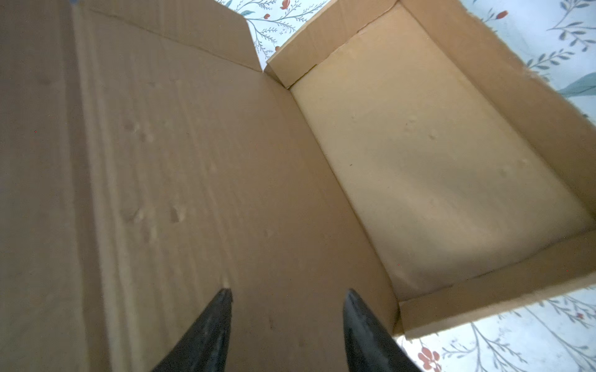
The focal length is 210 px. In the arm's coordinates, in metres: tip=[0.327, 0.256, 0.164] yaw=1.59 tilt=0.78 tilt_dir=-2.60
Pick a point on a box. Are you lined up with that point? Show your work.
Box: pixel (396, 173)
Going straight down, the gripper lands at: (326, 269)
Error right in the picture ≈ 0.057 m
Error up in the picture ≈ 0.079 m
Picture right, in the arm's axes = (cos(yaw), sin(yaw)) = (cos(1.59), sin(1.59)) = (-0.019, 1.000)
Picture up, in the arm's axes = (-sin(yaw), cos(yaw)) = (-1.000, -0.019)
Move = error right × picture right + error up × picture up = 0.057 × (-0.019, 1.000) + 0.079 × (-1.000, -0.019) = (-0.080, 0.055) m
New position = tip + move = (0.327, 0.256) + (-0.080, 0.055) = (0.247, 0.311) m
Length of the move = √((-0.080)² + 0.055²) = 0.097 m
Lined up (within 0.02 m)? 0.097 ≥ 0.02, so no
